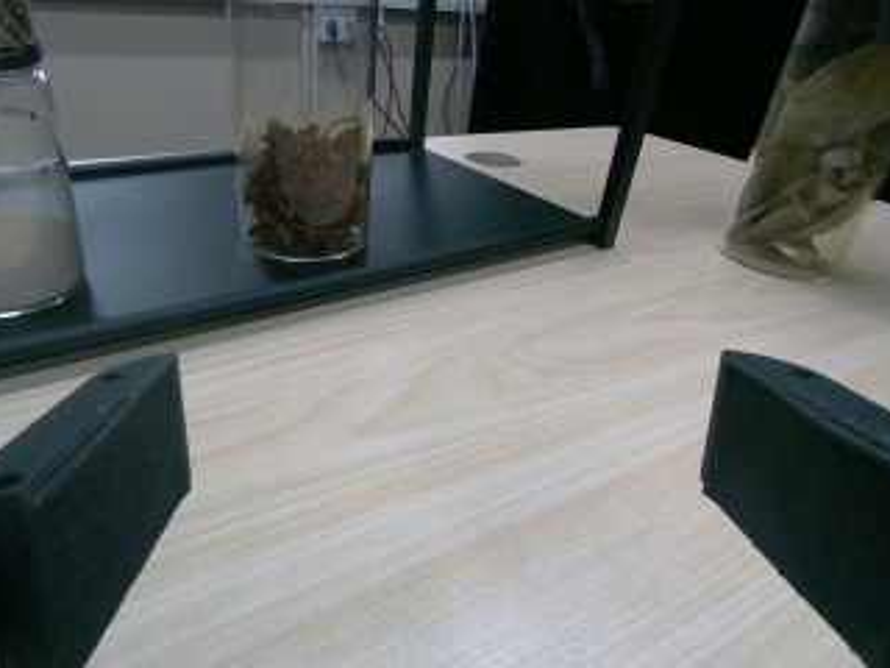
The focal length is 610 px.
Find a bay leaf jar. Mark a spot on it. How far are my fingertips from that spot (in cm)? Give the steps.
Where the fingertips would meet: at (448, 374), depth ≈ 11.4 cm
Bay leaf jar: at (855, 82), depth ≈ 29.3 cm
Forward = object depth - fingertip depth = 29.3 - 11.4 = 17.9 cm
Right of the fingertips ≈ 21.4 cm
Down from the fingertips ≈ -13.1 cm
Total distance = √(forward² + right² + down²) = √(17.9² + 21.4² + (-13.1)²) = 30.8 cm
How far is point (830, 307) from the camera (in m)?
0.309
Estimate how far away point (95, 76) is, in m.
1.374
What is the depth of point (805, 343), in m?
0.274
